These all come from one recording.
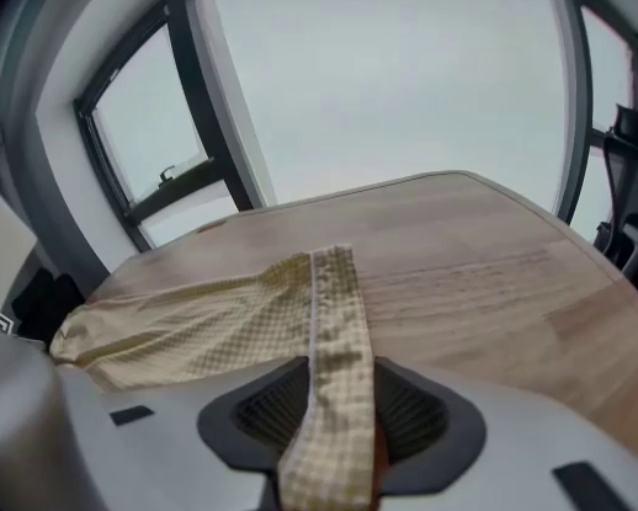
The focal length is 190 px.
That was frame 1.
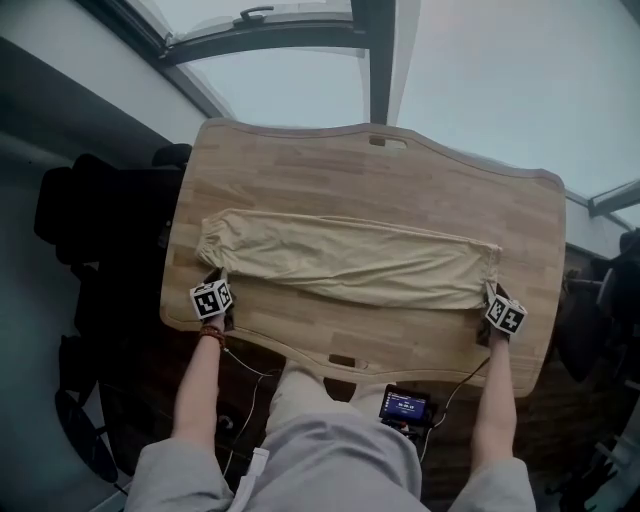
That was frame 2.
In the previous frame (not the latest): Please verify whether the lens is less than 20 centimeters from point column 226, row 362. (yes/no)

Yes.

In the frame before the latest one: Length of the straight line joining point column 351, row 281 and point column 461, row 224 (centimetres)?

About 15.9 centimeters apart.

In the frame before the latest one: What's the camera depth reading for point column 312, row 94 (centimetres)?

Its depth is about 57.1 centimeters.

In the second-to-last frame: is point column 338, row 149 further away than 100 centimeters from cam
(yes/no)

No.

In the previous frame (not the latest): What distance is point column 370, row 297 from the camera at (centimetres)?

The depth is 14.6 centimeters.

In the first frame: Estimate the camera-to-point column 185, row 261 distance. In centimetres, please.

About 34.9 centimeters.

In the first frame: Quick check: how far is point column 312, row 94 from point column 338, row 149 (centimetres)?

Roughly 23.4 centimeters in a straight line.

